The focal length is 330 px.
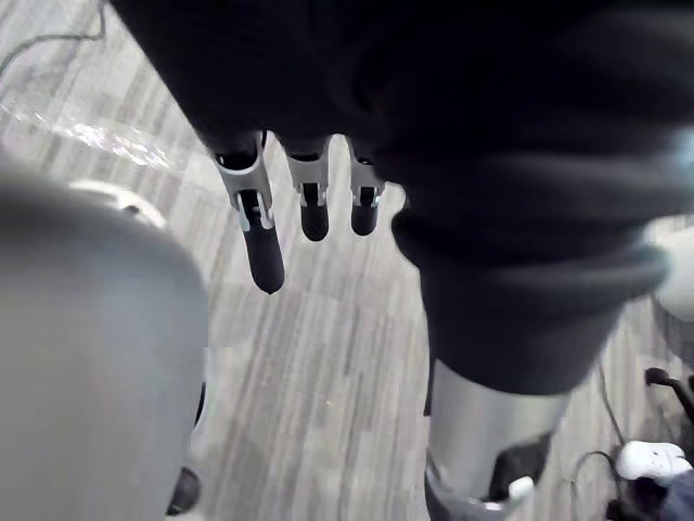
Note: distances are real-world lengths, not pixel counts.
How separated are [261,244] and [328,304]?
516 millimetres

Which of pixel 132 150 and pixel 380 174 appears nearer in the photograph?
pixel 380 174

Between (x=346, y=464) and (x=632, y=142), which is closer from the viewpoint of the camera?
(x=632, y=142)

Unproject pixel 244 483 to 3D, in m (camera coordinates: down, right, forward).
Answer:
(0.356, -0.186, 0.552)

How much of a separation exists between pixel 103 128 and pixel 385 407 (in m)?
0.712

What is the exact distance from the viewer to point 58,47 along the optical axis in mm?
524

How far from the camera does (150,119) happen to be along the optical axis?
56.5cm

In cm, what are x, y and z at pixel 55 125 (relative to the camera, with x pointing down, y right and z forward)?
(-22.9, -46.9, 50.9)

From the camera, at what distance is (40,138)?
0.502 m

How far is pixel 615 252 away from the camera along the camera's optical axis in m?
0.052

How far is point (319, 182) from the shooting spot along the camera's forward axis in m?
0.144

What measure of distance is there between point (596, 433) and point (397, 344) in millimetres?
687

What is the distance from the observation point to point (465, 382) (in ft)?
0.221

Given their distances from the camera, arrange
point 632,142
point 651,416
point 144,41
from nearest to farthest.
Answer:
point 632,142
point 144,41
point 651,416

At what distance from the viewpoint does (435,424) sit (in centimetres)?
8.0

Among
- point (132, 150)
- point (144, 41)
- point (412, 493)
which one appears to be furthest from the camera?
point (412, 493)

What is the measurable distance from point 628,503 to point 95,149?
1.492m

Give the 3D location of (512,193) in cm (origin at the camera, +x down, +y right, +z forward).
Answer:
(-1.2, 2.3, 4.9)

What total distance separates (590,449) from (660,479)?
202 millimetres

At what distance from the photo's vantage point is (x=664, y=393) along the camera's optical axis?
1.050 metres

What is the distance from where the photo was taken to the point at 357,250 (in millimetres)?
692

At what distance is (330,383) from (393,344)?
15.8 centimetres

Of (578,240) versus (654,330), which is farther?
(654,330)
